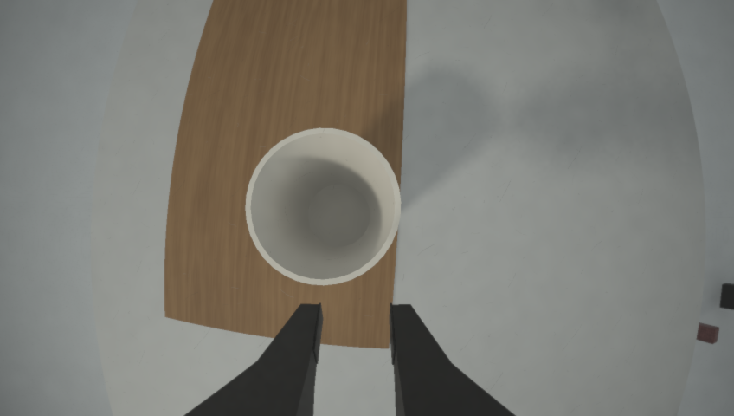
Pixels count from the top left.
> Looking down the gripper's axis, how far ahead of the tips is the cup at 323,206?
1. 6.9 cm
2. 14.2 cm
2. 14.2 cm
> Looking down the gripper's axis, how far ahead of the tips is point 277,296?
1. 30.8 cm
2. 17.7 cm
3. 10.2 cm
3. 10.2 cm
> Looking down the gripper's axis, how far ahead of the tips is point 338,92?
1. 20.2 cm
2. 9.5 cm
1. 20.2 cm
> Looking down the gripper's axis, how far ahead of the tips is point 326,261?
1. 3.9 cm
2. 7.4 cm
2. 7.4 cm
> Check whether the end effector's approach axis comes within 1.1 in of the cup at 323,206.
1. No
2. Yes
1. No
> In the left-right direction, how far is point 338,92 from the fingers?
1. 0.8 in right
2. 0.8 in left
2. 0.8 in left
